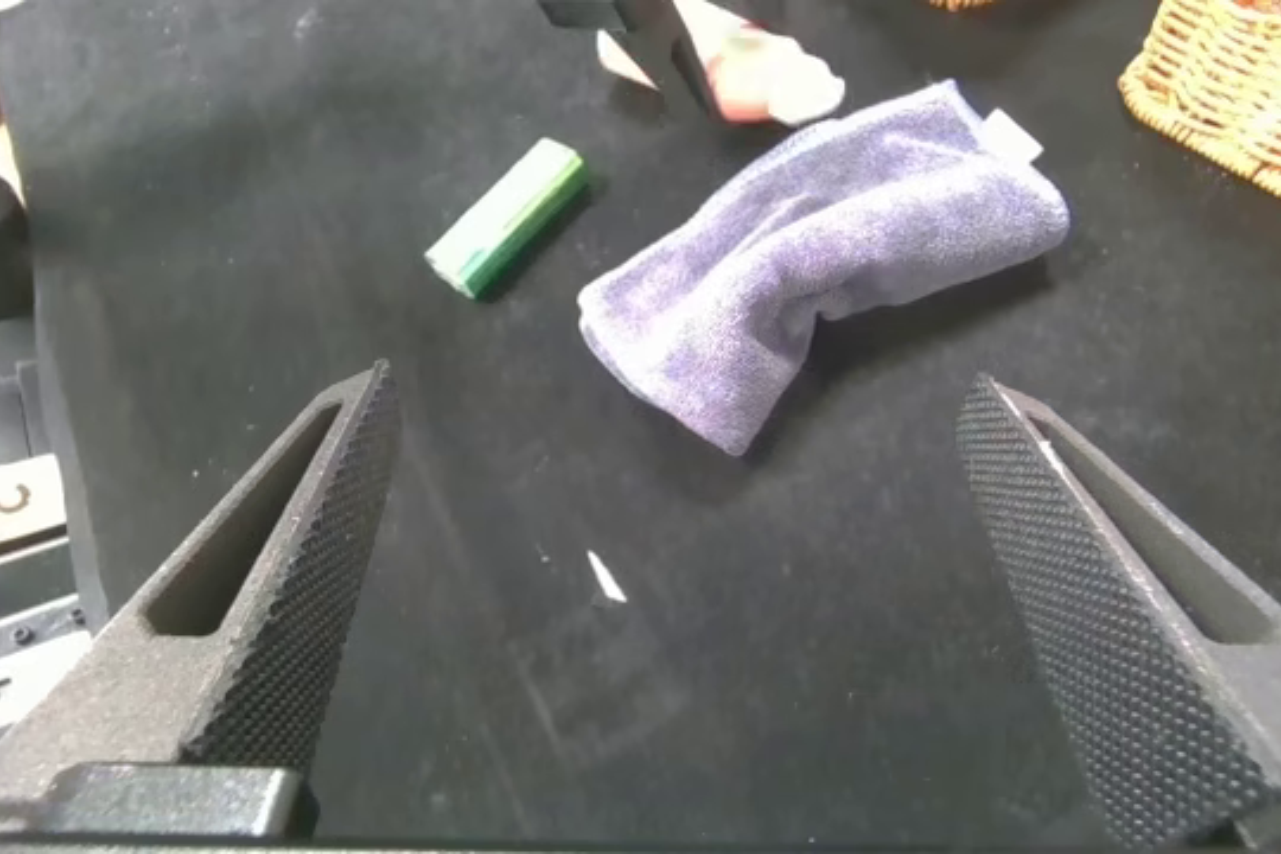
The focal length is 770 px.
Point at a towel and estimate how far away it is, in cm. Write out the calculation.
Location: (831, 250)
Endpoints: (627, 387), (999, 141)
Apparent size = √((999 − 627)² + (387 − 141)²) = 446 px
Actual size ≈ 16.5 cm
Depth = focal length × actual size ÷ apparent size = 770 × 16.5 ÷ 446 = 28.5 cm
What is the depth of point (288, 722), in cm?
8.4
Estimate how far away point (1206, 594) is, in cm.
8.2
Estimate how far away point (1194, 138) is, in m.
0.288
